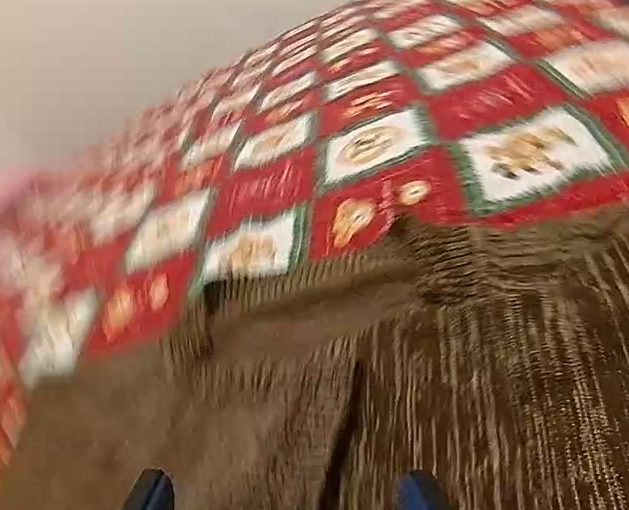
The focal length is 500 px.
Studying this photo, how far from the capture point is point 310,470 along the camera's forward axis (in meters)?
0.15

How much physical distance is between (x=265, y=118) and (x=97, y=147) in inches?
34.12

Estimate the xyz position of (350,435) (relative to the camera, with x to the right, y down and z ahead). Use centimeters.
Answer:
(1.2, 5.9, 15.6)

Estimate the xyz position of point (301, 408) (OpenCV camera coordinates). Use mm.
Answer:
(-5, 54, 171)

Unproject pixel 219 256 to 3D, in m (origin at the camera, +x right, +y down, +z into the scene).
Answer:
(-0.065, 0.000, 0.337)

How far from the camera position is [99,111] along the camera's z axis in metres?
1.90

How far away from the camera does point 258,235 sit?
333mm

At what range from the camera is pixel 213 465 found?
167 mm

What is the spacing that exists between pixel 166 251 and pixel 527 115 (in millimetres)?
284

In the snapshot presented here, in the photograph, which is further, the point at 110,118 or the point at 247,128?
the point at 110,118

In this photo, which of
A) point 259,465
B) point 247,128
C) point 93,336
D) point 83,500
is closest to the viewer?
point 259,465

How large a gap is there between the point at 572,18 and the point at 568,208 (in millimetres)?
315

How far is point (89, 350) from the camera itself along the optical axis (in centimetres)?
33.0

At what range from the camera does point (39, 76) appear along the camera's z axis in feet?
5.79

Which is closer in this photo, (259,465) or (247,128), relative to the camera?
(259,465)

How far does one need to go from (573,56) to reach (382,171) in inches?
7.46

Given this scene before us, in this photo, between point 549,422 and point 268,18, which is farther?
point 268,18

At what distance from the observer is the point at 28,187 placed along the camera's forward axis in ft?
4.61

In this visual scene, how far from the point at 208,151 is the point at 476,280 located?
0.42 m

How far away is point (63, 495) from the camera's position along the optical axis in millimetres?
196

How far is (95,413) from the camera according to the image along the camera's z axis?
25.2 cm

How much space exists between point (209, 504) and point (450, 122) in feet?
0.92

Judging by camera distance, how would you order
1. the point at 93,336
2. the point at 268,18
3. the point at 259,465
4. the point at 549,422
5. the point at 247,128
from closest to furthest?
the point at 549,422 → the point at 259,465 → the point at 93,336 → the point at 247,128 → the point at 268,18
